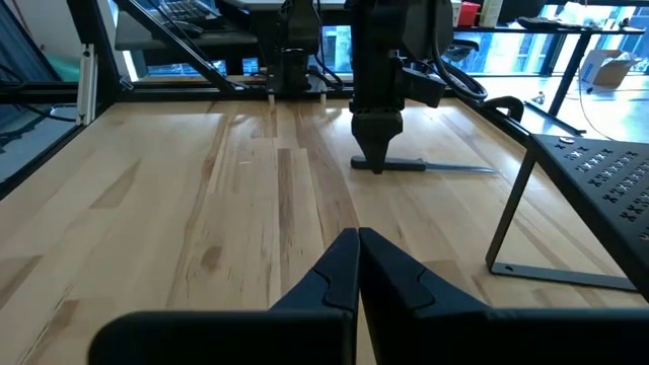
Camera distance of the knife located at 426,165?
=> Maybe 47.5 cm.
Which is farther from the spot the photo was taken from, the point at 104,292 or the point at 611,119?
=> The point at 611,119 is further.
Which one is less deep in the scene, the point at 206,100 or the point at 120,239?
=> the point at 120,239
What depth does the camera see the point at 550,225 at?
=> Roughly 37.8 cm.
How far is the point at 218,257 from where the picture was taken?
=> Looks like 31.7 cm.
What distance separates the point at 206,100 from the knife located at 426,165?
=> About 46.3 cm apart.
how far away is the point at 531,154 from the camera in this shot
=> Somewhere near 25.1 cm.
